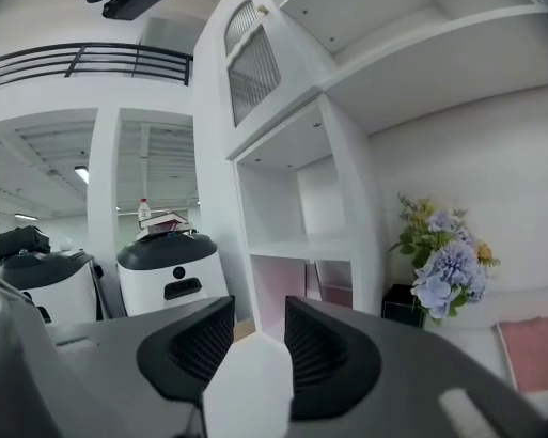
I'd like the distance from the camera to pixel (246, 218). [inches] 16 in.
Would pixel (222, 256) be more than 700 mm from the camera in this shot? Yes.
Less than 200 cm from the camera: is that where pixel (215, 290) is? Yes.
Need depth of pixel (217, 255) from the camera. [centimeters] 80 cm.
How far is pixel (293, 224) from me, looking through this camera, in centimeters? 53 cm.
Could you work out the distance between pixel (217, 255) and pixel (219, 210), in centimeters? 38 cm.
